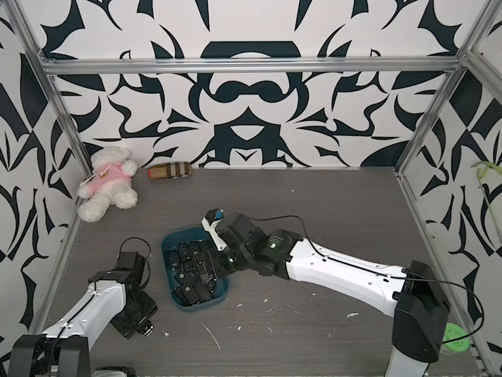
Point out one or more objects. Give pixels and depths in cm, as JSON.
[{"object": "black car key", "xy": [204, 290], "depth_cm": 90.7}, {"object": "black car key right side", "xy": [215, 271], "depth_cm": 69.9}, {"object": "black car key", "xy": [174, 259], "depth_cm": 96.2}, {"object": "black car key", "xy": [184, 278], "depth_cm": 93.6}, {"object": "black car key box front", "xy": [184, 294], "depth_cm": 89.1}, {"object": "teal plastic storage box", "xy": [173, 237], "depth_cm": 96.7}]
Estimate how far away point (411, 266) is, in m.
0.489
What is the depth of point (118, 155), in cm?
114.6
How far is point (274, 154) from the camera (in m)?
1.204
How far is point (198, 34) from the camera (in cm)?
88.2
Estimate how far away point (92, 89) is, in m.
1.004
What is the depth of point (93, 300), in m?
0.551
